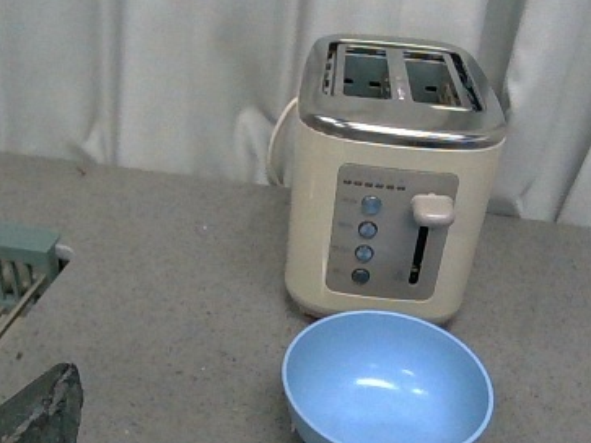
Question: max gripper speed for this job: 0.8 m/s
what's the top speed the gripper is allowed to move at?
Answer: 0.8 m/s

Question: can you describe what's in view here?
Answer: a cream two-slot toaster with a silver top and front panel stands on a speckled gray surface, with a shiny blue bowl in front of it. pale draped fabric hangs behind. a greenish slotted object is partly visible at the left edge, and a dark object pokes in at the bottom left corner.

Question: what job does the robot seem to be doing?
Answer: unclear, maybe something with the toaster or bowl

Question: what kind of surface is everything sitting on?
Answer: a speckled gray surface

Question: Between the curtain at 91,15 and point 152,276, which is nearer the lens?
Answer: point 152,276

